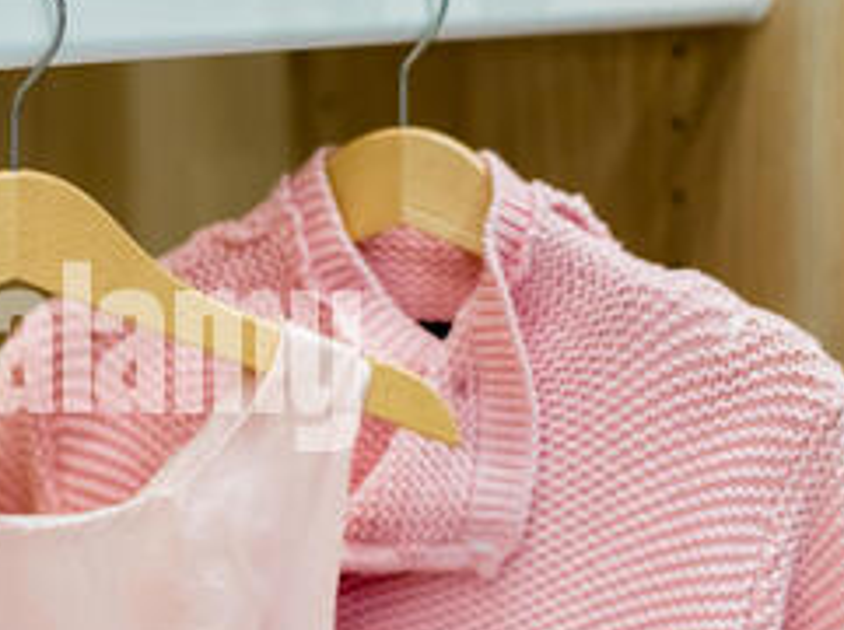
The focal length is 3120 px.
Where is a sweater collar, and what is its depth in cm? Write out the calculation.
Pixel: (457, 365)
Edges: (327, 148), (464, 568)
Apparent size = √((464 − 327)² + (568 − 148)²) = 442 px
True size ≈ 22.7 cm
Depth = focal length × true size / apparent size = 3120 × 22.7 / 442 = 160.2 cm
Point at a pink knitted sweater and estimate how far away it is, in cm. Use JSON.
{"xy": [562, 547], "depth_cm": 160.3}
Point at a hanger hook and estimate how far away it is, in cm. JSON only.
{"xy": [50, 43], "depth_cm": 145.5}
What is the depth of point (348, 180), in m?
1.631
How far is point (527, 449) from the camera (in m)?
1.599
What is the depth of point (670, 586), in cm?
157.4
